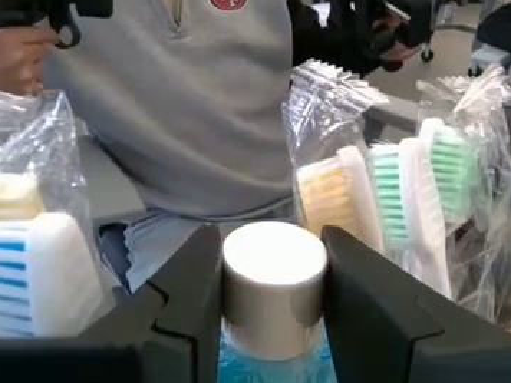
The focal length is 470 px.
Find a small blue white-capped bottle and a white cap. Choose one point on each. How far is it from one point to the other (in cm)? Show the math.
Small blue white-capped bottle: at (276, 372), depth: about 9.3 cm
White cap: at (276, 258), depth: about 9.2 cm
Difference in the image plane: about 2.3 cm
Depth difference = 9.3 - 9.2 = 0.1 cm
Total distance = sqrt(difference in the image plane^2 + depth difference^2) = sqrt(2.3^2 + 0.1^2) = 2.3 cm
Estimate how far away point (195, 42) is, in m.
0.651
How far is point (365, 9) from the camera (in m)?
0.544
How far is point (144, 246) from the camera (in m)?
0.724
